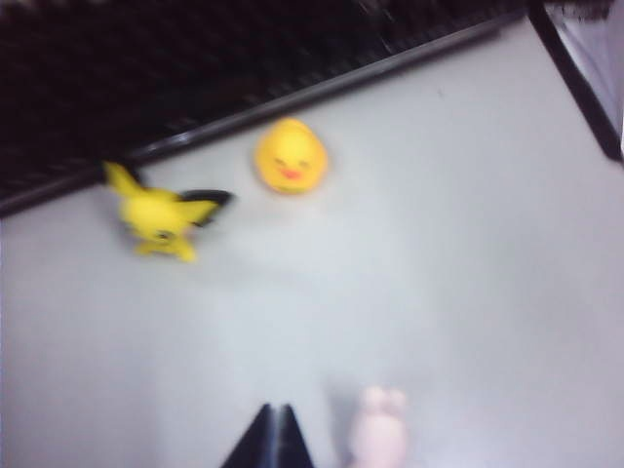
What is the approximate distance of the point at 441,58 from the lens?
369mm

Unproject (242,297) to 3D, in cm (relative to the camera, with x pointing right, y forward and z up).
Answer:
(-4.5, 25.4, -3.6)

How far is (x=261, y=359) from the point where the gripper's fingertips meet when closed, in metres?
0.149

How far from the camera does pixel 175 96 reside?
27.0cm

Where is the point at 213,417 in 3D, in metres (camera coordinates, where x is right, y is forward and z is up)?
(-0.054, 0.223, -0.092)

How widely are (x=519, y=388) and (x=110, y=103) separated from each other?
11.18 inches

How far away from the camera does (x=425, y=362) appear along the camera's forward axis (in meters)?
0.247

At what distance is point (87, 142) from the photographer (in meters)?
0.254

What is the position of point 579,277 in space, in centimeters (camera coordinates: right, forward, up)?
(16.4, 28.2, -2.7)

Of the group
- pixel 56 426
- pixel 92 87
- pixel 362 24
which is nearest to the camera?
pixel 56 426

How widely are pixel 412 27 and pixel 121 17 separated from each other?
20.3cm

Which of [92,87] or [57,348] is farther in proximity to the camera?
[92,87]

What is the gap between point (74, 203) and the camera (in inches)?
10.70

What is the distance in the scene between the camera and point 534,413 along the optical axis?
239 millimetres

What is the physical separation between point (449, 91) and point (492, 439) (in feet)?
0.825

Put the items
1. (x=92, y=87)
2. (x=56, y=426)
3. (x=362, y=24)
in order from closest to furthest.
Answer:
(x=56, y=426), (x=92, y=87), (x=362, y=24)

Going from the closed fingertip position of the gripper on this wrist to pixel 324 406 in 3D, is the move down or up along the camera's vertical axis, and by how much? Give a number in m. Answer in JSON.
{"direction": "down", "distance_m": 0.051}

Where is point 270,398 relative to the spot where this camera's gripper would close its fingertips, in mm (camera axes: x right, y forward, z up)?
(-17, 135, -47)

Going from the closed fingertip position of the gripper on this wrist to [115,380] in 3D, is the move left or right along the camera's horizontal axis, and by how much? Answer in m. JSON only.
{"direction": "left", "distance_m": 0.095}

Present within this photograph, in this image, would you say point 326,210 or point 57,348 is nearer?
point 57,348

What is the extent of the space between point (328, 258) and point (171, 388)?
11.2 centimetres

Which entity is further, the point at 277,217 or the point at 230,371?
the point at 277,217

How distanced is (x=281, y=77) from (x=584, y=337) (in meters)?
0.247

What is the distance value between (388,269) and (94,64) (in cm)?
21.9

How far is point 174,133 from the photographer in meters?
0.277

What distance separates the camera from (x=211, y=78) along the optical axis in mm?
278

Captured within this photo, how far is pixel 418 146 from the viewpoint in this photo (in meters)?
0.321
